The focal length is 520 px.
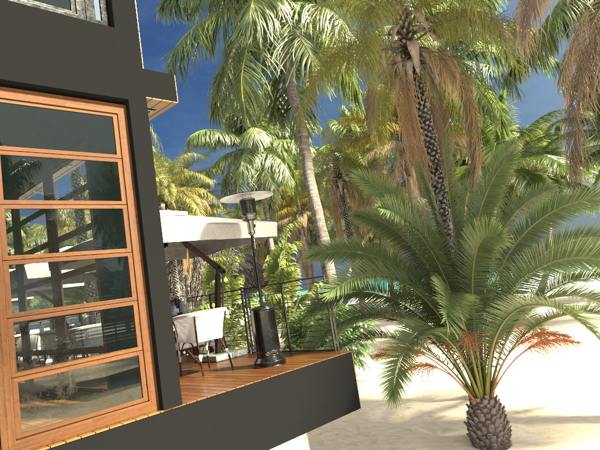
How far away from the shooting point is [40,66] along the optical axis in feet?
14.7

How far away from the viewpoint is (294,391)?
5791 millimetres

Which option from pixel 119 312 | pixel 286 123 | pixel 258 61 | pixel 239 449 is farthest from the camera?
pixel 286 123

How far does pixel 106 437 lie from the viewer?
4.27m

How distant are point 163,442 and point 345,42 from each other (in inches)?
342

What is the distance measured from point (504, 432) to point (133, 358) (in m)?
5.68

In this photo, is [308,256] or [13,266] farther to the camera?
[308,256]

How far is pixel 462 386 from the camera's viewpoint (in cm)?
774

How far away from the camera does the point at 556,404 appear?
899 cm

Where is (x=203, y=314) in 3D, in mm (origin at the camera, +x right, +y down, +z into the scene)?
(-1197, 1233, 6451)

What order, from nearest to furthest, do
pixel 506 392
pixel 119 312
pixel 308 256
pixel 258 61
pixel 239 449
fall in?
pixel 119 312 < pixel 239 449 < pixel 308 256 < pixel 506 392 < pixel 258 61

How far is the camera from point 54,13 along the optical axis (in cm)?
468

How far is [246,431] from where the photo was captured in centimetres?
524

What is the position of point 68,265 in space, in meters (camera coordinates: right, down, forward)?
(-1.97, 0.43, 4.41)

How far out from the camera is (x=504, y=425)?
764 centimetres

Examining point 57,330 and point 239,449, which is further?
point 239,449

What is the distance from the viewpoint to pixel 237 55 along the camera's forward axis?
52.2ft

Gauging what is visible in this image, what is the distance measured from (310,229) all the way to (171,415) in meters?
43.0

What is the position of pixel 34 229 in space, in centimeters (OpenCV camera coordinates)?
(-218, 12, 428)

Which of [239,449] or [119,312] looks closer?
[119,312]

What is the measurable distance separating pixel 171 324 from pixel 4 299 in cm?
143

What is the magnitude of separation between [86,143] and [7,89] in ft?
2.47

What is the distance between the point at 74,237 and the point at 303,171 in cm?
1130
